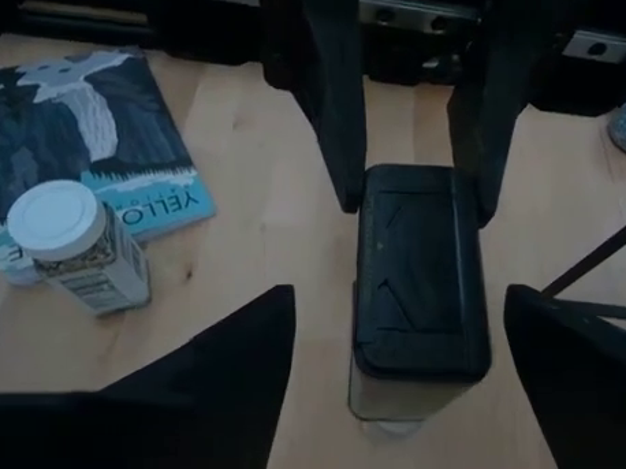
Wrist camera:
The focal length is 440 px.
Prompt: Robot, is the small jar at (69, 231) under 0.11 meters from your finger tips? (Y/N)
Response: N

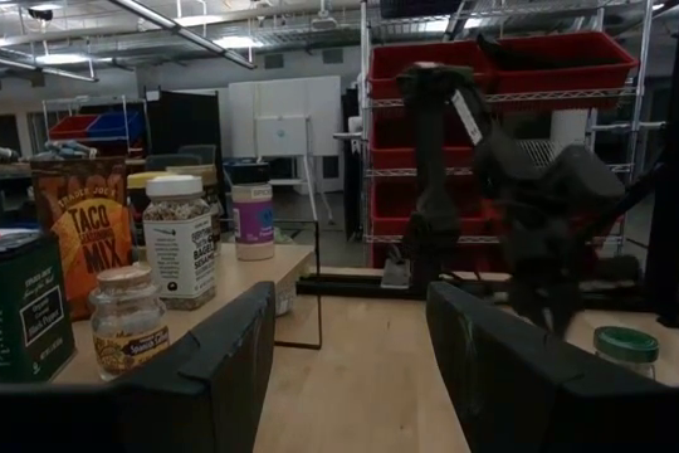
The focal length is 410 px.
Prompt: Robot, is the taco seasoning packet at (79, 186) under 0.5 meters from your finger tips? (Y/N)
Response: Y

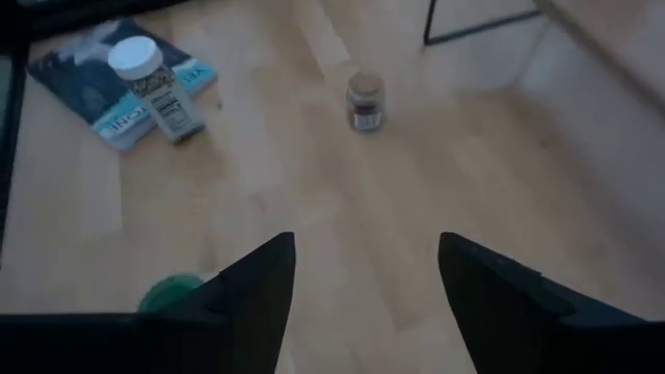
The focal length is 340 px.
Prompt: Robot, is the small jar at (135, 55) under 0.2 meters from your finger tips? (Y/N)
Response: N

